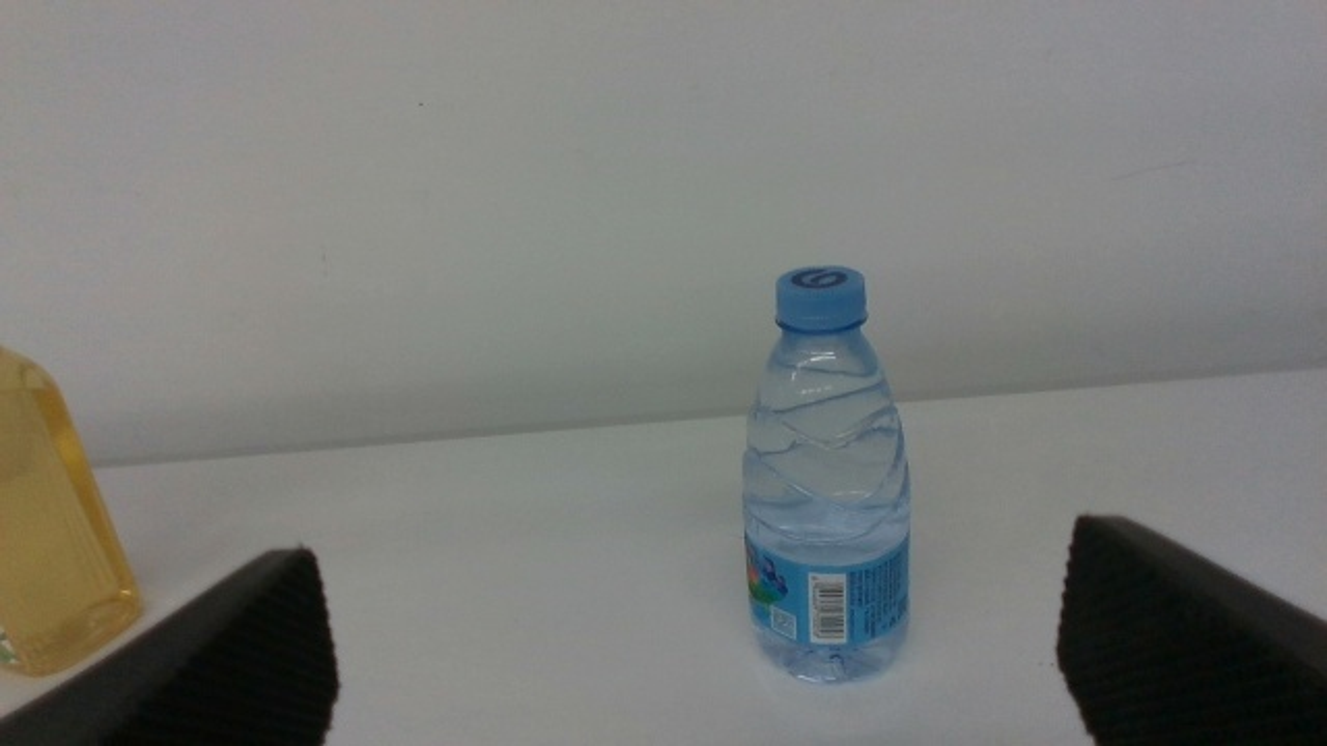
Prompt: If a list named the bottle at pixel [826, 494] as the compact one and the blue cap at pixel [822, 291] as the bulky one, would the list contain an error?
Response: yes

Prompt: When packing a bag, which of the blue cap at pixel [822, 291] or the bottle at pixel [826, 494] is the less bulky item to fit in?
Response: the blue cap

